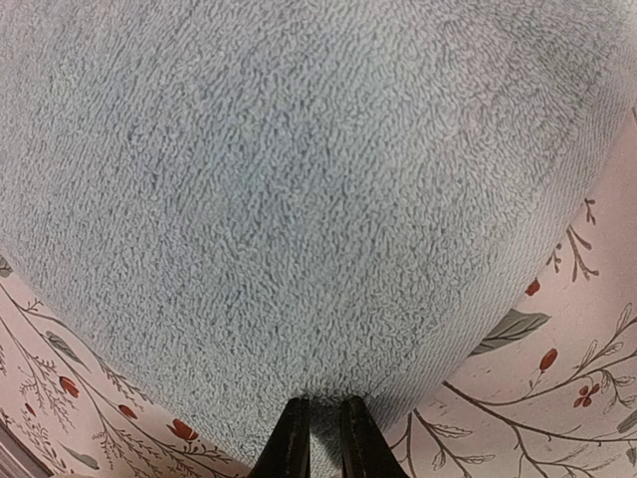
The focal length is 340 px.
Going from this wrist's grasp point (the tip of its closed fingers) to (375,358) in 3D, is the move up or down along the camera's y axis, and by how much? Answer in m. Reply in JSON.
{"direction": "up", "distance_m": 0.019}

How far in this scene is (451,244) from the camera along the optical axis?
79 millimetres

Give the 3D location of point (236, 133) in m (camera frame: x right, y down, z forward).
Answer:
(-0.020, -0.024, 0.077)

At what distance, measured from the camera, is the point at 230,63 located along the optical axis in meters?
0.072

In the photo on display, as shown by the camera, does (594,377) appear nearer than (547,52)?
No

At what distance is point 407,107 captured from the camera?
2.84 inches

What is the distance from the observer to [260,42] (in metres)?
0.071

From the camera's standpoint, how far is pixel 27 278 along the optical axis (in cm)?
9.3

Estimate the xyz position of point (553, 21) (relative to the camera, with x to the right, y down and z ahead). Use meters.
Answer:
(0.061, -0.056, 0.062)

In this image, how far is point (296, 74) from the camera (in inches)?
2.84

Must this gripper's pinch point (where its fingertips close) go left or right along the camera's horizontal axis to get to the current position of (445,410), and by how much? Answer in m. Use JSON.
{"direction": "right", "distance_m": 0.038}

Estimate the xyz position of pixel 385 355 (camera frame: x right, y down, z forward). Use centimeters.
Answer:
(1.8, 3.2, 8.7)

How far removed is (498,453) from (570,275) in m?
0.073

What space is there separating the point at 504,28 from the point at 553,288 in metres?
0.071

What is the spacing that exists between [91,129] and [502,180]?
0.365ft

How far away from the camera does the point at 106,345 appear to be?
0.096 m

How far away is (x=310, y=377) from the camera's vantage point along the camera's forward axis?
9.1 centimetres

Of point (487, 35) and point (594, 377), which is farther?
point (594, 377)

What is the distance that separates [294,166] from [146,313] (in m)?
0.062

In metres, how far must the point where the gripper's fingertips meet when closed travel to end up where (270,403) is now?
0.017

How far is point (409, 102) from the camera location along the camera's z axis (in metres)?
0.072

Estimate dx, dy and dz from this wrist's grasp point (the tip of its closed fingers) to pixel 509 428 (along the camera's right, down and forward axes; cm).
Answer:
(6.5, 1.6, 0.0)

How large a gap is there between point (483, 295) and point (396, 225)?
0.031 m

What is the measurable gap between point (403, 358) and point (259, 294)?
43 millimetres
